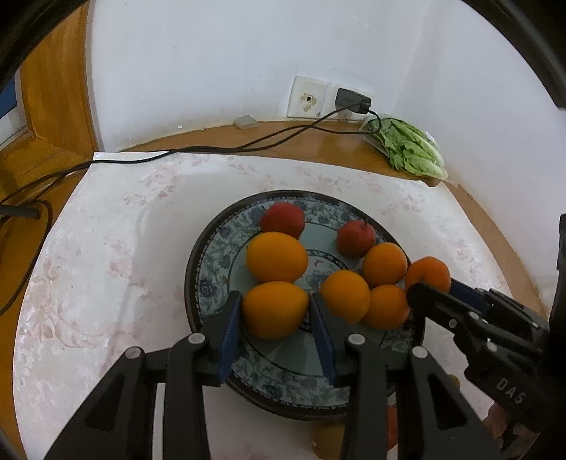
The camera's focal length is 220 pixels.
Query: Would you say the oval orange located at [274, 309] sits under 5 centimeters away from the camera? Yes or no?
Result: No.
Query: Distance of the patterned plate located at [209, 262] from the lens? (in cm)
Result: Looks like 13.6 centimeters.
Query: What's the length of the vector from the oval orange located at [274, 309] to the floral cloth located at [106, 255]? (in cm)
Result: 13.6 centimeters
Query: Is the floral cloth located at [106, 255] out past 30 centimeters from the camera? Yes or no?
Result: No.
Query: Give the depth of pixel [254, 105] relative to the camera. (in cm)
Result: Roughly 32.0 centimeters.
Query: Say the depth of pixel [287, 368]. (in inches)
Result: About 4.3 inches.
